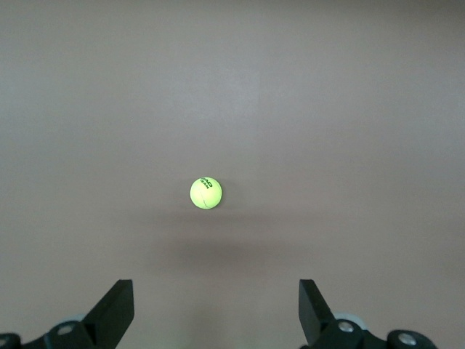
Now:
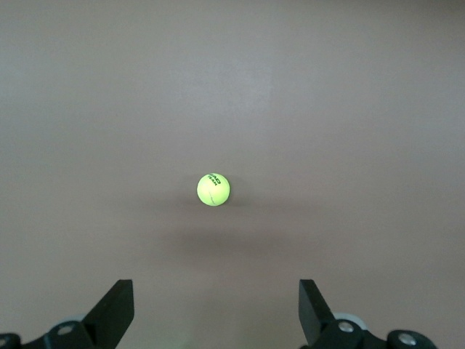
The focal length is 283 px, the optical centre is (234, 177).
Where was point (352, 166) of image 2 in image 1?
[341, 167]
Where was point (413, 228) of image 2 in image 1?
[404, 226]
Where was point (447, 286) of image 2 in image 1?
[441, 284]
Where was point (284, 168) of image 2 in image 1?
[274, 170]
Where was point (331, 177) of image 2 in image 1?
[321, 178]
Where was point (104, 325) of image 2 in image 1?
on the gripper
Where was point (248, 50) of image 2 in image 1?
[235, 58]
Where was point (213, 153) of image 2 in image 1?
[205, 158]
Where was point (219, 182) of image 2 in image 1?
[211, 186]
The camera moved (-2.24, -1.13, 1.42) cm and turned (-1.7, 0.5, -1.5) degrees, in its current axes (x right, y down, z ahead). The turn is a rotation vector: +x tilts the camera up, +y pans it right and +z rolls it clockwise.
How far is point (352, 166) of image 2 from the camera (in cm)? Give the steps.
Match in image 1: (341, 167)
Lens distortion: small
Corrected for the turn = (341, 167) rotated by (1.7, -0.5, 1.5) degrees = (339, 161)
Disparity in x = 339 − 352 = -13 px
Pixels from centre = 339 − 234 = 105 px
Depth = (focal length × move right − pixels from centre × move ahead) ÷ disparity = (283 × (-2.24) − 105 × 1.42) ÷ (-13) = (-633.92 − 149.1) ÷ (-13) = -783.02 ÷ (-13) = 60.2 cm
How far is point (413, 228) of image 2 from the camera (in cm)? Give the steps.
Match in image 1: (404, 226)
Lens distortion: small
Corrected for the turn = (404, 226) rotated by (1.7, -0.5, 1.5) degrees = (399, 222)
Disparity in x = 399 − 413 = -14 px
Pixels from centre = 399 − 234 = 165 px
Depth = (focal length × move right − pixels from centre × move ahead) ÷ disparity = (283 × (-2.24) − 165 × 1.42) ÷ (-14) = (-633.92 − 234.3) ÷ (-14) = -868.22 ÷ (-14) = 62.0 cm
